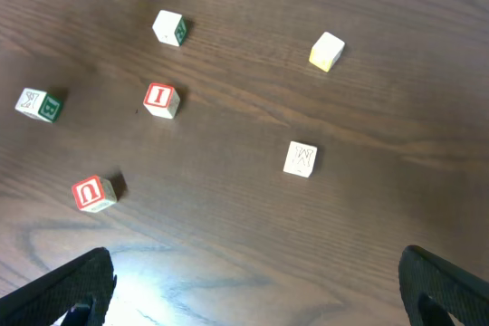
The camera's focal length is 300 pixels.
To correct an aim that landed on the pale block at <302, 154> when the red-printed block at <94, 194> was the target, which way in the image should it move, right or left?
left
If a divider is placed between the green-sided block at <50, 110> and the pale block at <302, 154>, on which side of it in the image does the pale block at <302, 154> end up, right or left?
right
Would a sideways shift to the camera's right take the gripper away from or toward the red-printed block at <94, 194>?
away from
If the gripper moves left in the camera's view, relative to the green-sided block at <50, 110> is it heading toward it or away from it?
toward it
